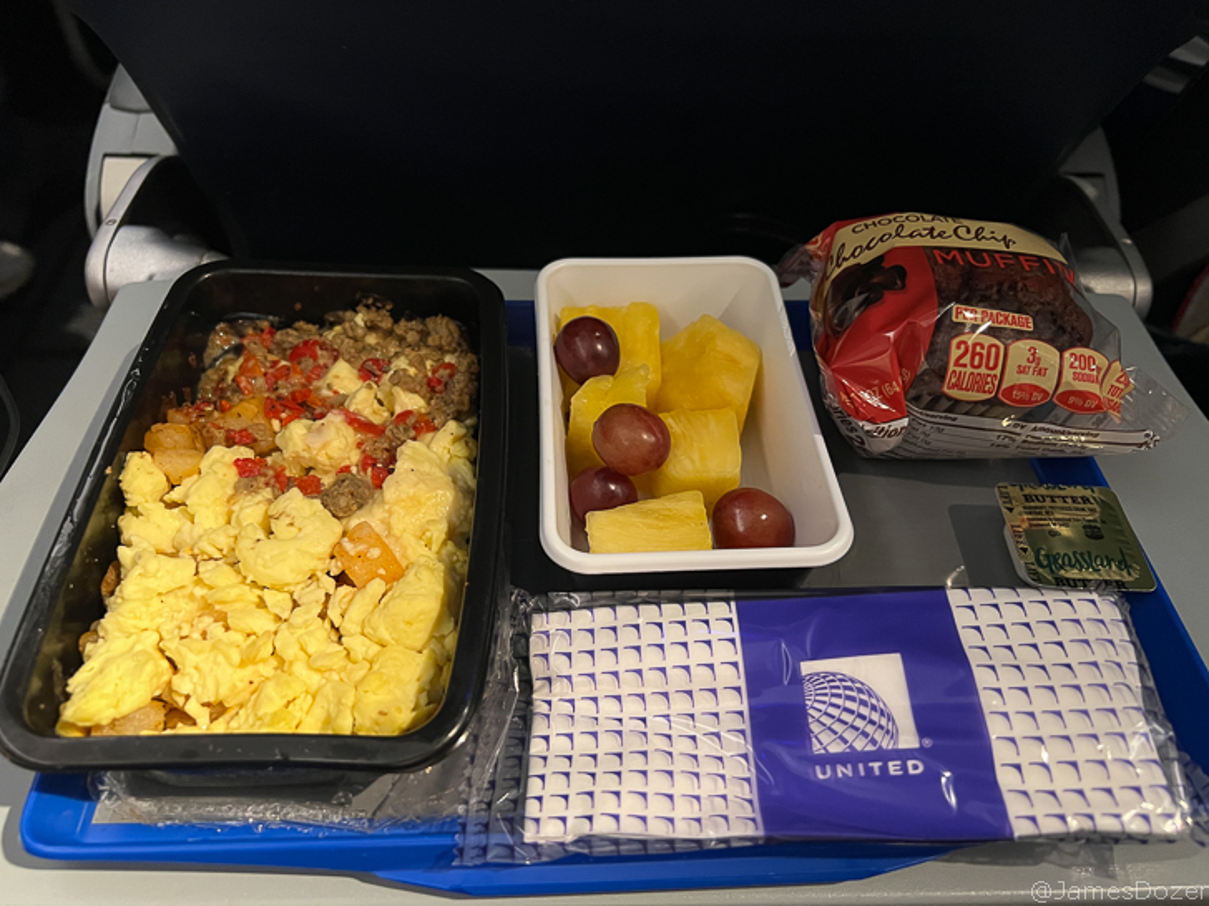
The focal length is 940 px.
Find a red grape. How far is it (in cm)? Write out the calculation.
Location: (751, 520)
Edge pixels: (714, 515), (792, 526)
Size in the image = √((792 - 714)² + (526 - 515)²) = 79 px
True size ≈ 2.1 cm
Depth = focal length · true size / size in the image = 940 · 2.1 / 79 = 25.0 cm
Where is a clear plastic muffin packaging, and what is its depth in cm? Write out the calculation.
Location: (970, 344)
Edge pixels: (781, 271), (1179, 423)
Size in the image = √((1179 - 781)² + (423 - 271)²) = 426 px
True size ≈ 12.0 cm
Depth = focal length · true size / size in the image = 940 · 12.0 / 426 = 26.5 cm
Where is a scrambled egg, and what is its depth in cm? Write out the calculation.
Location: (281, 593)
Edge pixels: (68, 682), (470, 506)
Size in the image = √((470 - 68)² + (682 - 506)²) = 439 px
True size ≈ 11.2 cm
Depth = focal length · true size / size in the image = 940 · 11.2 / 439 = 24.0 cm
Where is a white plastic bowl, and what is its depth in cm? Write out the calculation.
Location: (763, 433)
Edge pixels: (597, 261), (806, 566)
Size in the image = √((806 - 597)² + (566 - 261)²) = 370 px
True size ≈ 11.0 cm
Depth = focal length · true size / size in the image = 940 · 11.0 / 370 = 27.9 cm
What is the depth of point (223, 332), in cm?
28.8
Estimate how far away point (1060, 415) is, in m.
0.27
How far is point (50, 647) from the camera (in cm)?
21.9
